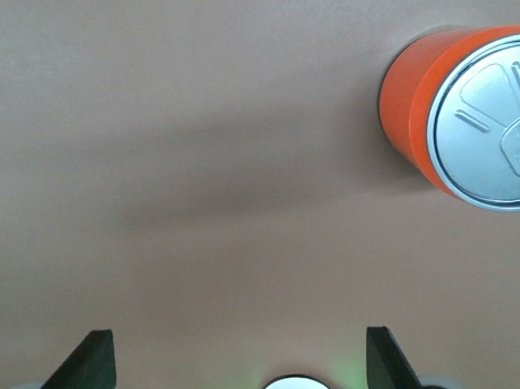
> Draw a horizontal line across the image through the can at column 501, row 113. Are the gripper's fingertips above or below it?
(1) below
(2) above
(1) below
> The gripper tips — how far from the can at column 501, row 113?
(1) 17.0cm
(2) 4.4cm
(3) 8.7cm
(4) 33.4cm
(4) 33.4cm
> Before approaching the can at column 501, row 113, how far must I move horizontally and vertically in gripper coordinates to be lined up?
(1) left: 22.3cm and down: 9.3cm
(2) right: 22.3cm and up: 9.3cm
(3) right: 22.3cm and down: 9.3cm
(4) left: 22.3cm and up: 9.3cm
(2) right: 22.3cm and up: 9.3cm
